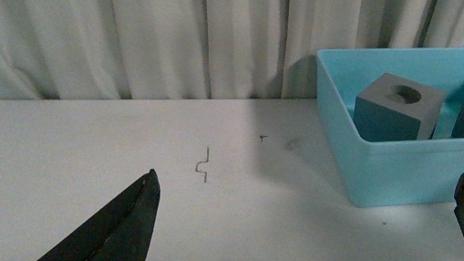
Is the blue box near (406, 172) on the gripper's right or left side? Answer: right
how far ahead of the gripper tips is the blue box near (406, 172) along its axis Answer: 8.8 in
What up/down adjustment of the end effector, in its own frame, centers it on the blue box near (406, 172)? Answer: 7.7 in down
